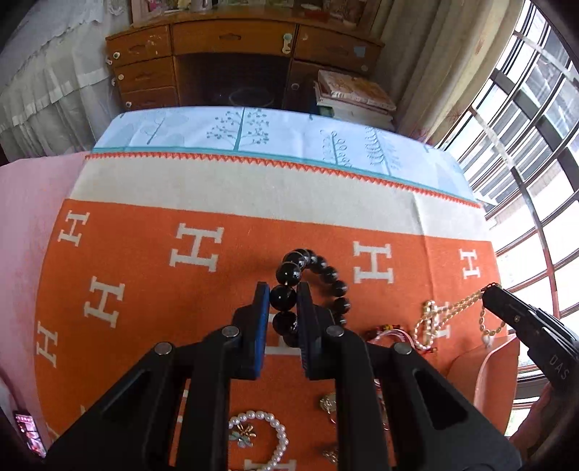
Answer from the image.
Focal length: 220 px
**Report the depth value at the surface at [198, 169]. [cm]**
23.5 cm.

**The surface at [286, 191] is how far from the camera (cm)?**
23.6 cm.

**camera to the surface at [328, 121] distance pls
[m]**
0.314 m.

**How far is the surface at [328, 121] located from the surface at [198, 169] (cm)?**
20.9 cm.

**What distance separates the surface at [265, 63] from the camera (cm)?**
73.8 cm.

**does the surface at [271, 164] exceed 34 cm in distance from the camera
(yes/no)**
No.

